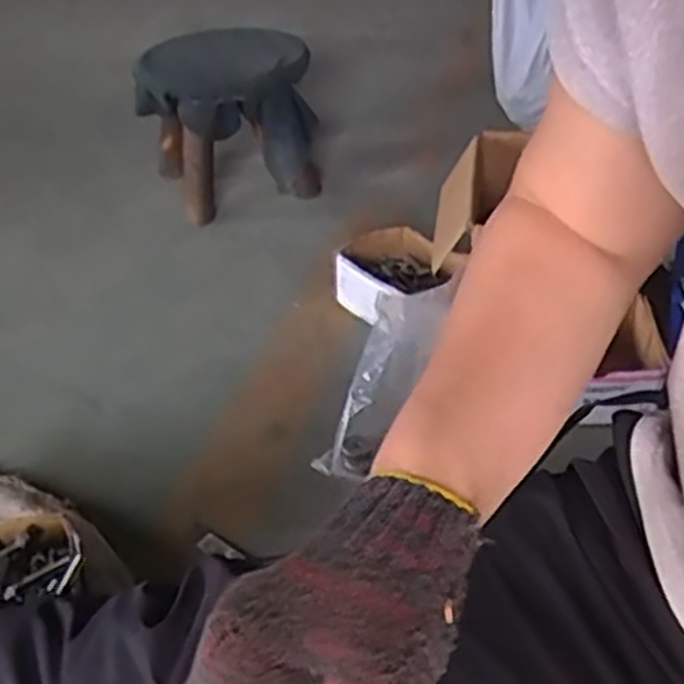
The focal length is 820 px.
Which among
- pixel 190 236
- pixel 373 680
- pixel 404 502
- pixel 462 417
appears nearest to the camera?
pixel 373 680

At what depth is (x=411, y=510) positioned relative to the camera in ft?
0.890

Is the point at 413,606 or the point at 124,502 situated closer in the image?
the point at 413,606

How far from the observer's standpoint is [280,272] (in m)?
1.239

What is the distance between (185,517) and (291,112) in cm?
67.5

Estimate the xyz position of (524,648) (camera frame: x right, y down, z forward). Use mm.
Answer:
(90, 152, 405)

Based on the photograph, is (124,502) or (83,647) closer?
(83,647)

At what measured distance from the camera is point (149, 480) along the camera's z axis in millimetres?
859

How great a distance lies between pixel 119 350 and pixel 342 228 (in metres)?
0.436

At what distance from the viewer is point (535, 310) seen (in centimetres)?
35.1

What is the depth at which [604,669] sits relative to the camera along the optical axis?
39.5cm

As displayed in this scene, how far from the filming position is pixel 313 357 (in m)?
1.031

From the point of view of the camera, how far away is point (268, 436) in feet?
3.047

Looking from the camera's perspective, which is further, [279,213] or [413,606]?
[279,213]

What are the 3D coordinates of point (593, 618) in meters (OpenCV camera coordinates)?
(0.125, 0.137, 0.406)

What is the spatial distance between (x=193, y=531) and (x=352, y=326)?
361 millimetres

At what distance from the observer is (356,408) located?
845 millimetres

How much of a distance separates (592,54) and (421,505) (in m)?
0.171

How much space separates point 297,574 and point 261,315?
0.868 meters

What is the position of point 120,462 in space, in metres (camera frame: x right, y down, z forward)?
(-0.239, 0.130, 0.880)

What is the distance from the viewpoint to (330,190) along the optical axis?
1.377 meters

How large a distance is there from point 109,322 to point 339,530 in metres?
0.904

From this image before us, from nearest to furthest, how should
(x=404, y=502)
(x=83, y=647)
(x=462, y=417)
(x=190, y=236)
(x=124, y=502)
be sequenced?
(x=404, y=502), (x=462, y=417), (x=83, y=647), (x=124, y=502), (x=190, y=236)
